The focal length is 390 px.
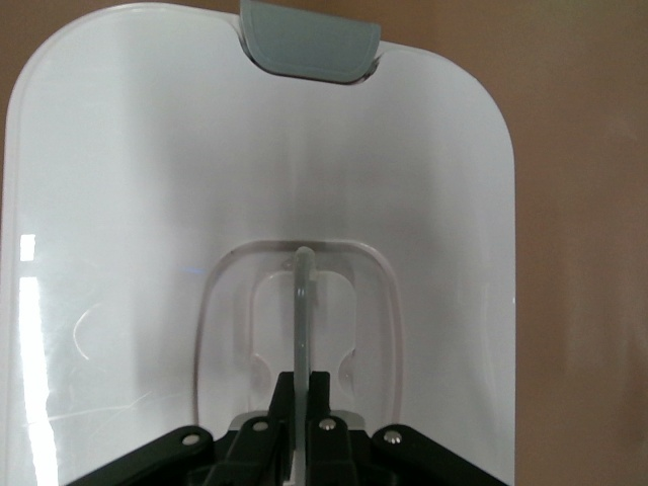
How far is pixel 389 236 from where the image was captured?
0.699 ft

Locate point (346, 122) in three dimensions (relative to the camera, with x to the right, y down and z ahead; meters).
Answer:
(0.010, -0.065, 0.202)

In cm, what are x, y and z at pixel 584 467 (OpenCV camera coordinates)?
(27.8, 23.8, 42.1)

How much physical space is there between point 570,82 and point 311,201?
0.383 metres

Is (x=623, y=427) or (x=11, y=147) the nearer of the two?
(x=11, y=147)

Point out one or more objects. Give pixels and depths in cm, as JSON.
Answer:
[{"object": "thin translucent handle", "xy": [302, 315], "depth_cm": 16.8}]

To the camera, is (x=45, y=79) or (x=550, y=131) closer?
(x=45, y=79)

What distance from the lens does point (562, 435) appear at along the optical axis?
0.412 metres

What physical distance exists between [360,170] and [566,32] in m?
0.376

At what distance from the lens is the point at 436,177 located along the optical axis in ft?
0.697

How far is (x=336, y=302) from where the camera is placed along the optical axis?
0.208 m

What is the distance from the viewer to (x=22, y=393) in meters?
0.154

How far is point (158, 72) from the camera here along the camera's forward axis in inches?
6.81

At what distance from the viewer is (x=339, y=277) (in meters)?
0.209

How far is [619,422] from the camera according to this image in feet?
1.434

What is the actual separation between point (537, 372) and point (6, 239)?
445 millimetres

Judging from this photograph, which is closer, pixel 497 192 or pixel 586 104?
pixel 497 192

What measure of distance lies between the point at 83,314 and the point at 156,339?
0.105 feet
